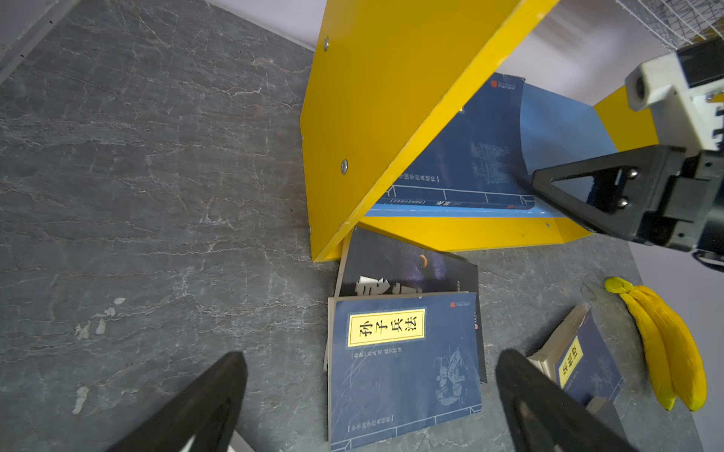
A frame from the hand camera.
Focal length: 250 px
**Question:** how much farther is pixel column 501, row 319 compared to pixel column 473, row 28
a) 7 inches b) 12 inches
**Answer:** b) 12 inches

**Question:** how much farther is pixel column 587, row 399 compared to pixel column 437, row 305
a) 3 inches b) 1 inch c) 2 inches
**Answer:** a) 3 inches

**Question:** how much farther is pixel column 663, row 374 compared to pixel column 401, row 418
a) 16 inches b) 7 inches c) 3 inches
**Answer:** b) 7 inches

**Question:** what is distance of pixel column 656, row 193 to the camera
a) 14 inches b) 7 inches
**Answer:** b) 7 inches

